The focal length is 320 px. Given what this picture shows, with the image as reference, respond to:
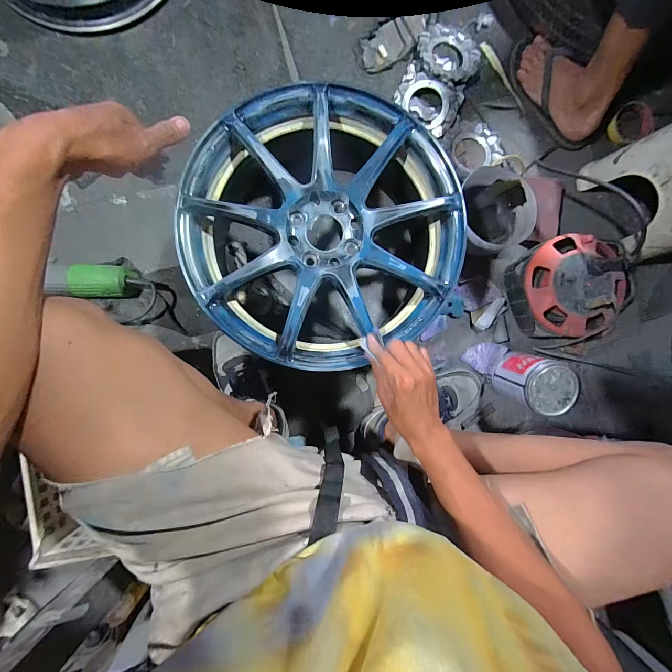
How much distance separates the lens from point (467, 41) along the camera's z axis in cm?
67.4

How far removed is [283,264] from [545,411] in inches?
21.18

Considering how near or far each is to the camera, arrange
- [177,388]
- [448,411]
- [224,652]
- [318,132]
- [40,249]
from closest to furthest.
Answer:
[224,652]
[40,249]
[177,388]
[318,132]
[448,411]

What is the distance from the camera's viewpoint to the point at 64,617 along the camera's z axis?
39.5 cm

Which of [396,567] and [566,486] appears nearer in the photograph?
[396,567]

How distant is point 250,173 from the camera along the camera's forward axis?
645 millimetres

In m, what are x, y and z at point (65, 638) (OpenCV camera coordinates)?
(-0.335, 0.374, 0.393)

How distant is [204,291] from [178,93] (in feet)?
1.621

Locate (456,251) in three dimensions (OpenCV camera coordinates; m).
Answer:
(0.189, -0.131, 0.497)

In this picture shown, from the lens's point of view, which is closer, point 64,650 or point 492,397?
point 64,650

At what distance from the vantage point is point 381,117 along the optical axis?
49.2 centimetres

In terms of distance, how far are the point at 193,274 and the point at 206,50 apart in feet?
1.765

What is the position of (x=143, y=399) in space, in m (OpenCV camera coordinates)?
(-0.169, 0.056, 0.279)

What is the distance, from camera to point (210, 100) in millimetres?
663

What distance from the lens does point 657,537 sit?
1.020 feet

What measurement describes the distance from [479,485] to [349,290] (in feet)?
1.004

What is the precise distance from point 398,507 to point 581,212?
0.756 meters

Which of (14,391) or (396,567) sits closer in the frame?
(14,391)

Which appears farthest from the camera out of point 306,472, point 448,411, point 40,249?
point 448,411

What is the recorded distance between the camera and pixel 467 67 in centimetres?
67.7

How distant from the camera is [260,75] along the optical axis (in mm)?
669

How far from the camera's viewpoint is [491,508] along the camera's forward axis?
0.351m

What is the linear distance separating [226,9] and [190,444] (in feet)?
2.783
